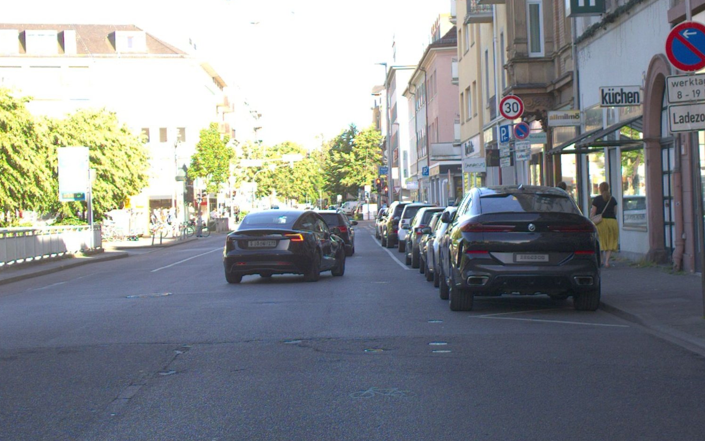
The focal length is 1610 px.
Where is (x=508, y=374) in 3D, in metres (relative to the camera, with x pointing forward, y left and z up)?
(13.87, -1.35, -1.31)

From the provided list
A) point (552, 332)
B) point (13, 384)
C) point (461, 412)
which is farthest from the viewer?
point (552, 332)

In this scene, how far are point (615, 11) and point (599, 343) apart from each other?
18.6m

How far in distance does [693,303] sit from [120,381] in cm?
1019

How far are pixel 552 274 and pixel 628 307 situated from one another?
4.95ft

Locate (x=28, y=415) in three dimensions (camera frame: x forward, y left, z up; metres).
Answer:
(11.86, 2.38, -1.43)

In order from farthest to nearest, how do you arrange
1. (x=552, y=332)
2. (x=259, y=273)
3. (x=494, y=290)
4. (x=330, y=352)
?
(x=259, y=273)
(x=494, y=290)
(x=552, y=332)
(x=330, y=352)

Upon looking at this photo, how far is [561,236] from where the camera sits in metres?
20.6

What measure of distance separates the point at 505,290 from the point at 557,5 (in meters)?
25.7

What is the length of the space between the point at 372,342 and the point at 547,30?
29.2 m

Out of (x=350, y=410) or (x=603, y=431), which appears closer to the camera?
(x=603, y=431)

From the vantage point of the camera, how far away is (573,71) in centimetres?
4365

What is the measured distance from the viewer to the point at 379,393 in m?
12.7

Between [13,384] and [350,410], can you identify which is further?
[13,384]

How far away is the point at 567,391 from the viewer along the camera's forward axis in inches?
491

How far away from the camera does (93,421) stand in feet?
37.5

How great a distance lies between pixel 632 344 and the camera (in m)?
16.6

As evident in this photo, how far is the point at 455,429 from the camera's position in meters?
10.6

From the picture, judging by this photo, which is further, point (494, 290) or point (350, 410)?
point (494, 290)

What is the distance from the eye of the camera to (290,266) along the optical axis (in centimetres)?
3051

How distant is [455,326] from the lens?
1938cm

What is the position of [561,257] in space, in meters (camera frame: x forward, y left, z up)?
(20.48, -2.65, -0.47)

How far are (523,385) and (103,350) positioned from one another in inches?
225
